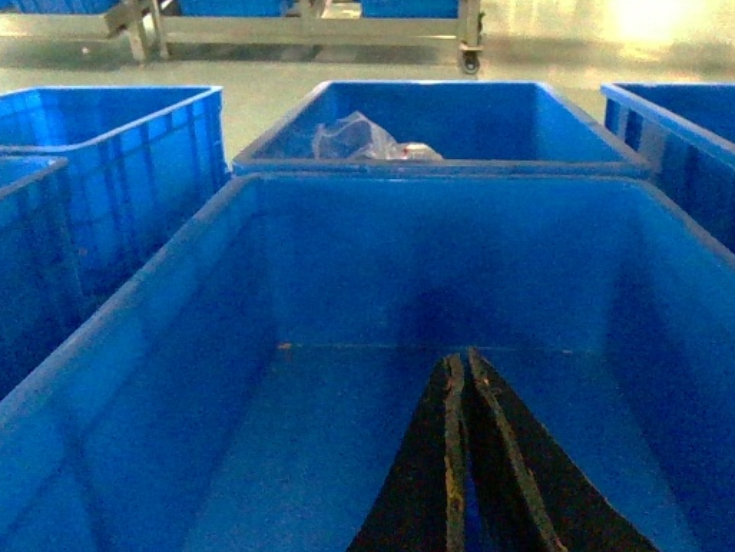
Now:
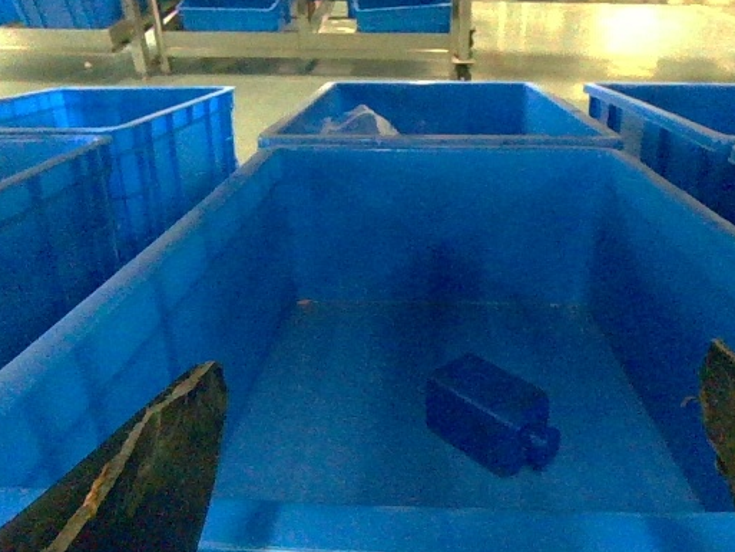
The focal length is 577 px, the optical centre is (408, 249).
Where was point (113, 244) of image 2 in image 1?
[75, 278]
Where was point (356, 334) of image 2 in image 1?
[341, 388]
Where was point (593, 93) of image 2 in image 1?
[611, 96]
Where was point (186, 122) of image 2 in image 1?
[166, 131]
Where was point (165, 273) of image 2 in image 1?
[77, 384]
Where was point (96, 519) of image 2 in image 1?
on the gripper
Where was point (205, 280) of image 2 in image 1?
[144, 369]
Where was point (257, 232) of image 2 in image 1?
[222, 285]
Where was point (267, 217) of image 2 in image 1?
[236, 262]
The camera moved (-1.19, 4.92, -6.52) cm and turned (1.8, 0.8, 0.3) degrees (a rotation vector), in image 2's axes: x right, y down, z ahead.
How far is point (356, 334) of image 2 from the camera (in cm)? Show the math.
In image 1: (341, 388)
Lens distortion: small
Without the rotation = (341, 388) rotated by (-1.8, -0.8, -0.3) degrees = (333, 408)
Disparity in y = 408 - 334 = 74 px
Pixels from centre = 408 - 249 = 159 px
Depth = (focal length * move down - pixels from centre * move ahead) / disparity = (577 * 4.92 - 159 * (-6.52)) / 74 = (2838.84 - (-1036.68)) / 74 = 3875.52 / 74 = 52.4 cm
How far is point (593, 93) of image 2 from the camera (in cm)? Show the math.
In image 1: (611, 96)
Lens distortion: small
Without the rotation = (611, 96) rotated by (-1.8, -0.8, -0.3) degrees = (600, 115)
Disparity in y = 115 - 93 = 22 px
Pixels from centre = 115 - 249 = -134 px
Depth = (focal length * move down - pixels from centre * move ahead) / disparity = (577 * 4.92 - (-134) * (-6.52)) / 22 = (2838.84 - 873.68) / 22 = 1965.16 / 22 = 89.3 cm
